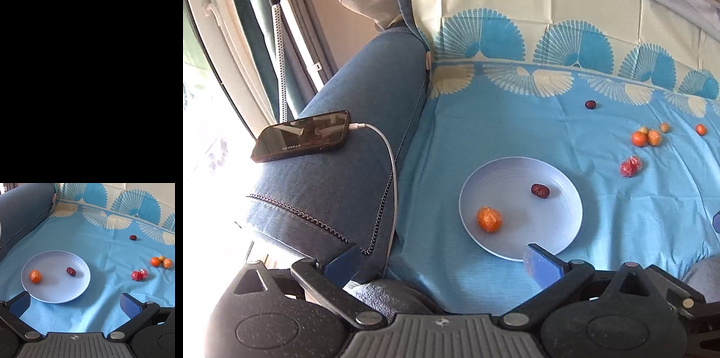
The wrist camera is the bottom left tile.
the orange wrapped fruit seen at (x=36, y=276) distance from the red wrapped fruit seen at (x=139, y=275) (cm):
31
the pale blue plate seen at (x=55, y=296) distance from the dark fruit seen at (x=133, y=237) (cm):
41
width (the pale blue plate seen at (x=55, y=296)) (cm):
20
breadth of the orange wrapped fruit seen at (x=36, y=276) (cm):
4
more remote of the dark fruit seen at (x=133, y=237) and the red wrapped fruit seen at (x=139, y=275):
dark fruit
the orange wrapped fruit seen at (x=36, y=276) distance to camera (cm):
38
